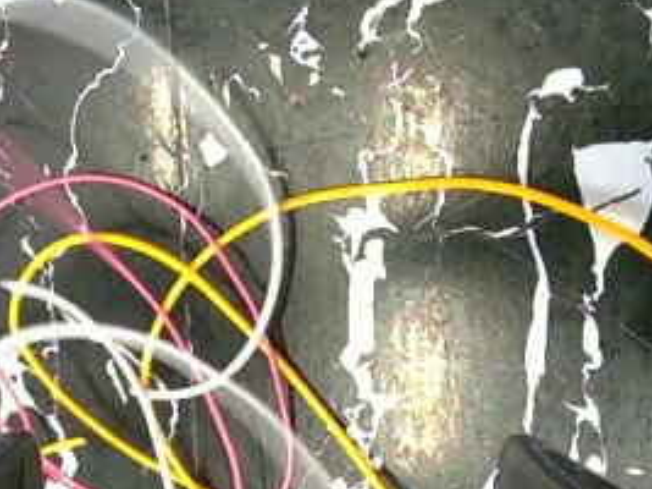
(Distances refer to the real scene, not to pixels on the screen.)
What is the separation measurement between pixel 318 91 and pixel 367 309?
0.142 ft

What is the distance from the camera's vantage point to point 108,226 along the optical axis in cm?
21.6

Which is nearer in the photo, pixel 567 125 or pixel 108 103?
pixel 567 125

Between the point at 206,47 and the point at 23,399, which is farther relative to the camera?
the point at 23,399

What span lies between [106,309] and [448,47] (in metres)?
0.101

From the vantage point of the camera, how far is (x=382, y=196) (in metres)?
0.184

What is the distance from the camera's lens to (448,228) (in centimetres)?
18.0

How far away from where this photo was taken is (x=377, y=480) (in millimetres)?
199

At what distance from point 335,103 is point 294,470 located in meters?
0.081

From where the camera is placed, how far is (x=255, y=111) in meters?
0.192

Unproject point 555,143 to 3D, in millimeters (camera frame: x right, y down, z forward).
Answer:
(39, -17, 167)

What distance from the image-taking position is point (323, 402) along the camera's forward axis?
201 millimetres

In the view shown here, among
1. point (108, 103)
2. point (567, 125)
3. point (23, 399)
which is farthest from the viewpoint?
point (23, 399)

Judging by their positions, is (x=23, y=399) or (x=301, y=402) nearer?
(x=301, y=402)

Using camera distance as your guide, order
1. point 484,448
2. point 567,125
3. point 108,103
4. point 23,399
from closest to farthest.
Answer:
point 567,125, point 484,448, point 108,103, point 23,399

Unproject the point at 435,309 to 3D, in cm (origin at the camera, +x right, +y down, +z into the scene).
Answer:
(2.1, 1.3, 18.4)

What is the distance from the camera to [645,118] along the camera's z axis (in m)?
0.160

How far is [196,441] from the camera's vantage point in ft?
0.717

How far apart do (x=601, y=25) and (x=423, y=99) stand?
33mm

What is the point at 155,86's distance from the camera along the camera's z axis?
20.1cm

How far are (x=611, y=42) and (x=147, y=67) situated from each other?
0.093 meters

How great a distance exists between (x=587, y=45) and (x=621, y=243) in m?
0.033

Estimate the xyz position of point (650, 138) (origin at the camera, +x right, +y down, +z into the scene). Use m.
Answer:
(0.053, -0.017, 0.160)
